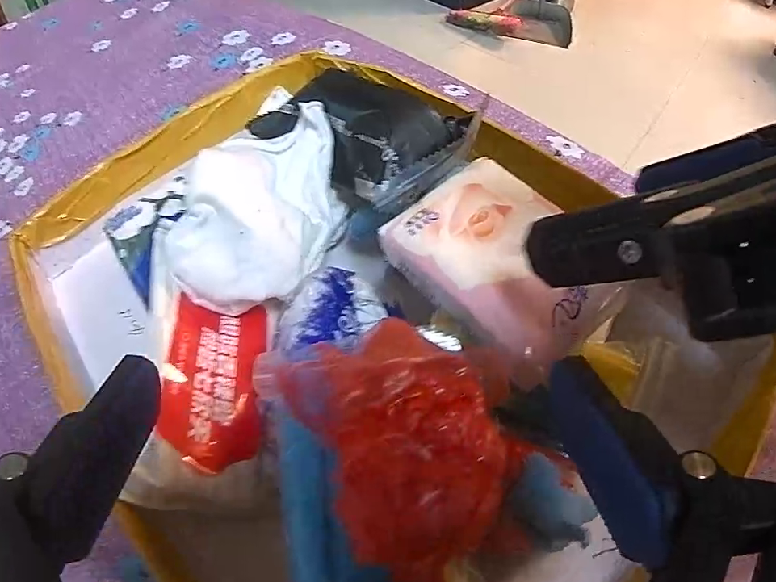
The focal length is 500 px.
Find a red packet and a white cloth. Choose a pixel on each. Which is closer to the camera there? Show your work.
Red packet: at (210, 420), depth ~ 15.9 cm
White cloth: at (264, 209), depth ~ 19.4 cm
Depths: 15.9 < 19.4
Closer: red packet
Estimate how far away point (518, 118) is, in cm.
31.0
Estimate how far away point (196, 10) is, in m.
0.48
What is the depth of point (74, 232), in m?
0.25
